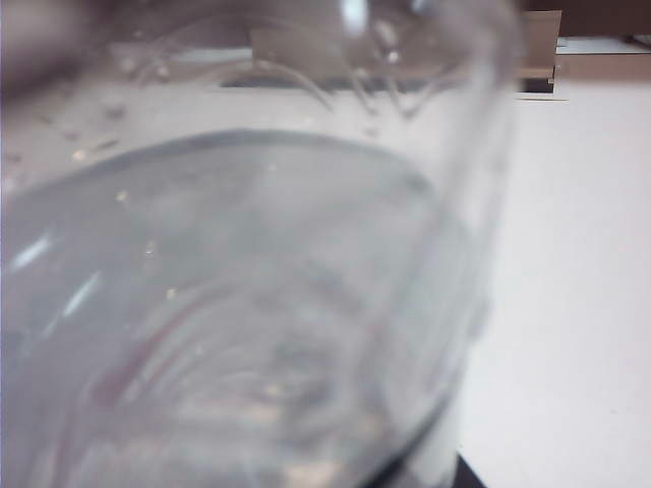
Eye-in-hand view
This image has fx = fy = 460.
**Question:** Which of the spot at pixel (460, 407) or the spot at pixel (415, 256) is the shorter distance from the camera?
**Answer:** Between the spot at pixel (460, 407) and the spot at pixel (415, 256), the lens is nearest to the spot at pixel (460, 407).

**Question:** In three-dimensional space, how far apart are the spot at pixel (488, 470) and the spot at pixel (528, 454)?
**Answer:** The actual distance between the spot at pixel (488, 470) and the spot at pixel (528, 454) is close to 1.5 cm.

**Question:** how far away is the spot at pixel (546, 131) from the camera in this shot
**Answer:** In camera coordinates, the spot at pixel (546, 131) has a depth of 36.5 cm.

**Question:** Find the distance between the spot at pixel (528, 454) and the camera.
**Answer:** The spot at pixel (528, 454) is at a depth of 15.4 cm.

